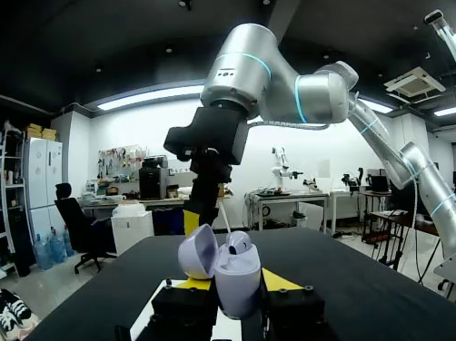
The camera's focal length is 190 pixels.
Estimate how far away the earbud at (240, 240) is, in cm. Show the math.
Real size ≈ 1.4 cm
Edge pixels: (228, 247), (248, 236)
Size in pixels = √((248 − 228)² + (247 − 236)²) = 23 px
Distance = focal length × real size / size in pixels = 190 × 1.4 / 23 = 11.6 cm
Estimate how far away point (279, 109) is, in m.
0.31
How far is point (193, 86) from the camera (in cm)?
251.0
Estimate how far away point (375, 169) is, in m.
3.27
